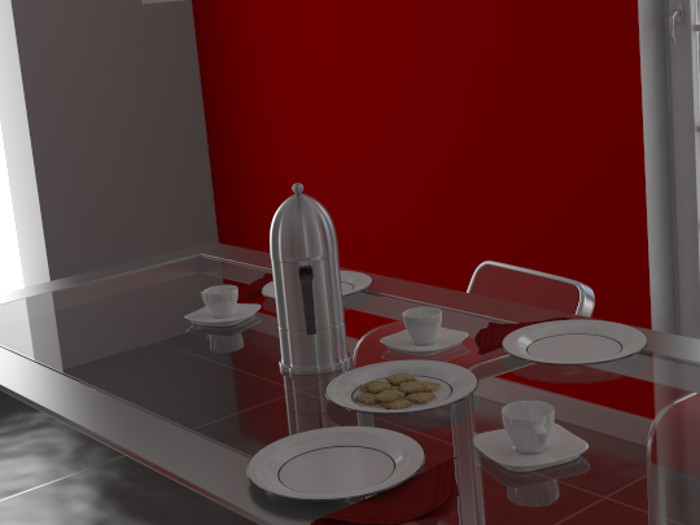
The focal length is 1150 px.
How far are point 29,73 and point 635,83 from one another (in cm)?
263

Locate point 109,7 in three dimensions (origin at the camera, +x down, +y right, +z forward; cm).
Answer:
(-115, -108, 508)

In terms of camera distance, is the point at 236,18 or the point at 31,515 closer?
the point at 31,515

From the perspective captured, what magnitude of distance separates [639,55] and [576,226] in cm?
63

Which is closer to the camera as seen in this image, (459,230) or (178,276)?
(178,276)

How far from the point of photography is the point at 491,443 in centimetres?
141

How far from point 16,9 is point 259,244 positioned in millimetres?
1510

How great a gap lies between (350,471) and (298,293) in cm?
40

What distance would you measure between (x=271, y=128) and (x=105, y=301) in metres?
2.87

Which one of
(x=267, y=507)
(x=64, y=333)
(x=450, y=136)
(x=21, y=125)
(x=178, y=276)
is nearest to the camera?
(x=267, y=507)

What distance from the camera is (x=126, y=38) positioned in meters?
5.15

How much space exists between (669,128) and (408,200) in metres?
1.15

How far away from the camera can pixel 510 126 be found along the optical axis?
4.00 meters

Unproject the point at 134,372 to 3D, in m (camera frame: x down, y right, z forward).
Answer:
(0.18, -0.35, 1.84)

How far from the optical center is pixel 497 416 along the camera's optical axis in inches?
60.2

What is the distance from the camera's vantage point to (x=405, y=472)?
53.1 inches

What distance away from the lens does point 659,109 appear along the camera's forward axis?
11.9 ft

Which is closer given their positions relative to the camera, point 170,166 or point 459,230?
point 459,230

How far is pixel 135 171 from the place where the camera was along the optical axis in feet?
17.3

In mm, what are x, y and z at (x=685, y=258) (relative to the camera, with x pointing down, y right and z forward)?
(-14, 1067, 3709)

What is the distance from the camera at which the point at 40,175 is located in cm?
497

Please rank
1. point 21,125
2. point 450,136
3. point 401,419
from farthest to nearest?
point 21,125 > point 450,136 > point 401,419

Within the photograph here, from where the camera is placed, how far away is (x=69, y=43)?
16.3 feet
